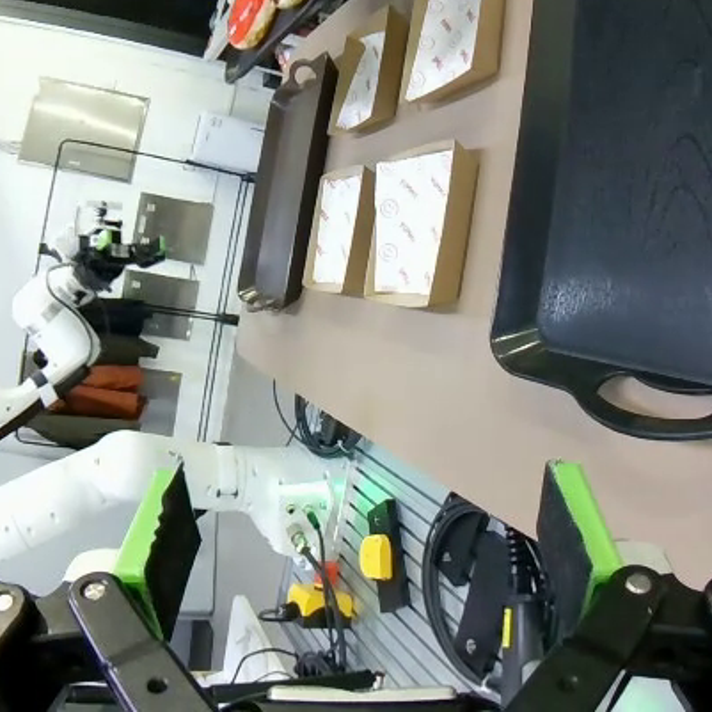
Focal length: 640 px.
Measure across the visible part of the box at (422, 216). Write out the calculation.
Real size ≈ 15.1 cm
Opposite edges: (414, 306), (429, 145)
Size in pixels = sqrt((429 - 414)^2 + (306 - 145)^2) = 162 px
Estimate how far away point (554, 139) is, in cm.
43.6
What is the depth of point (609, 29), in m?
0.40
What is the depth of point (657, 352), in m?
0.34
